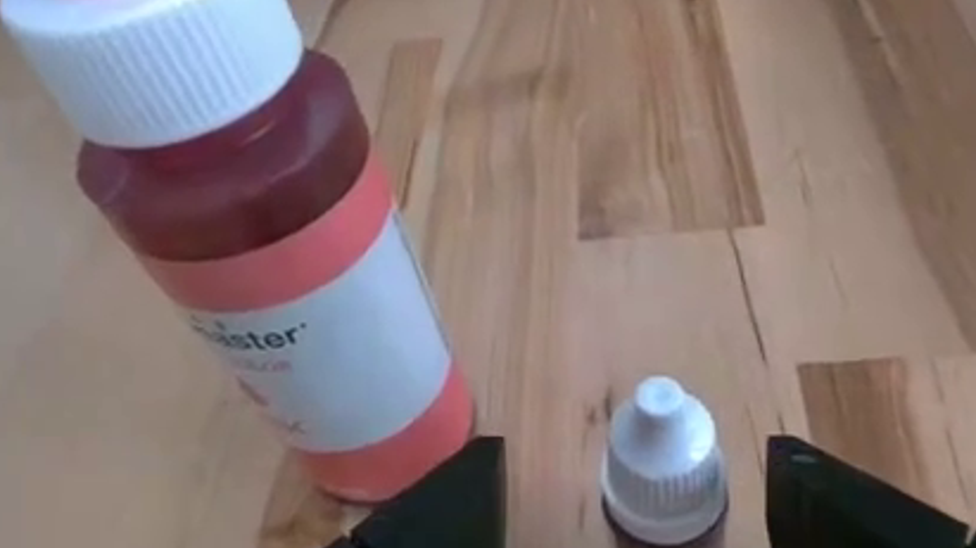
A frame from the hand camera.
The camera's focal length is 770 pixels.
Placing cropped thumbnails of the small bottle near (666, 475) and the white cap near (160, 55) side by side in their original left-to-right order, which would be at the left end, the small bottle near (666, 475) or the white cap near (160, 55)?
Answer: the white cap
Swiping on a touchscreen showing this image from the small bottle near (666, 475) straight over to the white cap near (160, 55), would the swipe go right or left?
Answer: left
Which of the gripper's sides, right or left, faces away from the pink bottle near (233, 179) from the wrist camera's view?
Answer: right
Which side of centre would the pink bottle near (233, 179) appear on in a copy of this photo wrongly mirrored left-to-right once, right or left?
Answer: right
